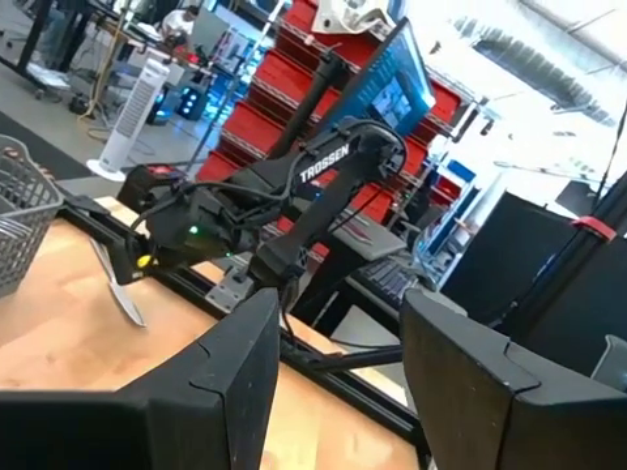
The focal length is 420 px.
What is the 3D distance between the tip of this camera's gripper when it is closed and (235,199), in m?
0.437

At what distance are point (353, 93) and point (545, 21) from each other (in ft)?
12.324

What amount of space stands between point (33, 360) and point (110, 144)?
292.6 cm

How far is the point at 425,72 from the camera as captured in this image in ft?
4.326

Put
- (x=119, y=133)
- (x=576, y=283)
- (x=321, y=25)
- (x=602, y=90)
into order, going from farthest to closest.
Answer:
(x=602, y=90) → (x=119, y=133) → (x=321, y=25) → (x=576, y=283)

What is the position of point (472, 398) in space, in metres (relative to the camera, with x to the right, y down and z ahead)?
(0.026, 0.027, 0.071)

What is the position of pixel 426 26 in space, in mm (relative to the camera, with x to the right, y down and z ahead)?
(1074, -1987, 4064)

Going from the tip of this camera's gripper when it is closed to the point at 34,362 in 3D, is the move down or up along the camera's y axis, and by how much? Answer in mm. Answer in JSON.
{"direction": "down", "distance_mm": 114}

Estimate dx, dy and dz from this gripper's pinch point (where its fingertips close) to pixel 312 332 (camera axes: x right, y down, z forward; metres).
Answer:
(-0.009, 0.179, 0.754)

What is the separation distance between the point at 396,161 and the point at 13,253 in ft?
1.718

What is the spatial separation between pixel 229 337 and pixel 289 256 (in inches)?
23.45

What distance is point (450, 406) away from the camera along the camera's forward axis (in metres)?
0.079

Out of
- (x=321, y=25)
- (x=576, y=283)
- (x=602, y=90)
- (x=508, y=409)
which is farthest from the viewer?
(x=602, y=90)

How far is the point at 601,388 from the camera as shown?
0.204ft

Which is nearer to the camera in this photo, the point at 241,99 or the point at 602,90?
the point at 241,99

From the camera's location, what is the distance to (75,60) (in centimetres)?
386.9

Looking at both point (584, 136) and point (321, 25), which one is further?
point (584, 136)

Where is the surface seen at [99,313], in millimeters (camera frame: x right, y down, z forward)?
(-286, 106, 554)

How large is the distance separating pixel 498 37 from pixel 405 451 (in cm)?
423.4

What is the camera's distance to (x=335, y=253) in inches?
44.05

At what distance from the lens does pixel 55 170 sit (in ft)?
8.493

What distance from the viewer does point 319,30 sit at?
216.3 centimetres

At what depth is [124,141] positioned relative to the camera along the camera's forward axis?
3002 millimetres

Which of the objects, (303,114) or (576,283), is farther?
(303,114)

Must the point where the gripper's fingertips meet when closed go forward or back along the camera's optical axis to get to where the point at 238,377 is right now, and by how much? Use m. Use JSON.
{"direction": "back", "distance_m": 0.046}

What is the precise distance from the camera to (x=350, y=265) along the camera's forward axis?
111.3 centimetres
